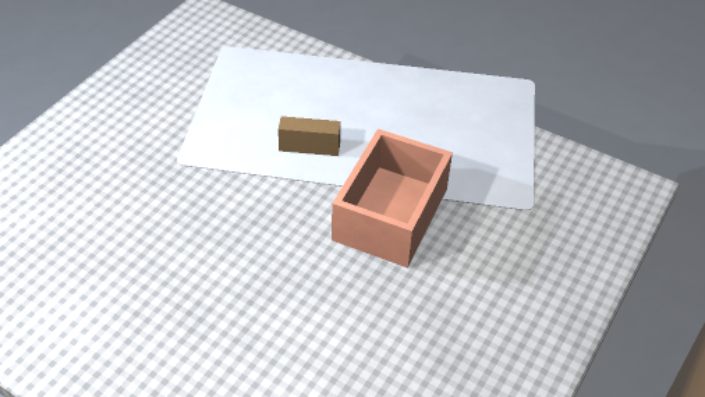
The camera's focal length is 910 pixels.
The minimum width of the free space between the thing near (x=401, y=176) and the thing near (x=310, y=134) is 1.9 inches.
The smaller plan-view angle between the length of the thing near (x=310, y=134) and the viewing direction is 87 degrees.
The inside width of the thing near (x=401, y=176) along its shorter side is 3.1 inches.
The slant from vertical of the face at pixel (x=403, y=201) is 90 degrees.
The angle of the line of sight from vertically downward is 42 degrees.
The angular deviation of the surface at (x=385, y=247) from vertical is 0 degrees.
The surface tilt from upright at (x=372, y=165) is 2 degrees.
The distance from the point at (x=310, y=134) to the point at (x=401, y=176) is 4.9 inches.
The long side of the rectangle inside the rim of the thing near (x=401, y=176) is 4.6 inches.
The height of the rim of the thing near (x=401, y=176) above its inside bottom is 2.2 inches.
